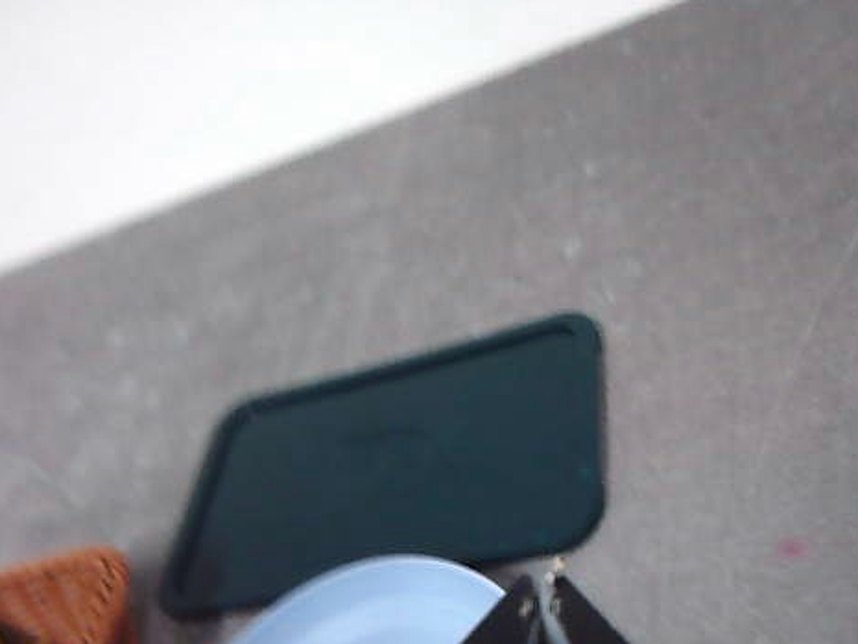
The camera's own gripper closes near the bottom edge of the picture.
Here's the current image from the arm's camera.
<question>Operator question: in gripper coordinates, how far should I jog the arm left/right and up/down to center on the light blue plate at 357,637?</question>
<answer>Move the gripper 0.093 m to the left and 0.173 m down.</answer>
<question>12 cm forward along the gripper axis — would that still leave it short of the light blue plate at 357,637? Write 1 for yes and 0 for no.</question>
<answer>1</answer>
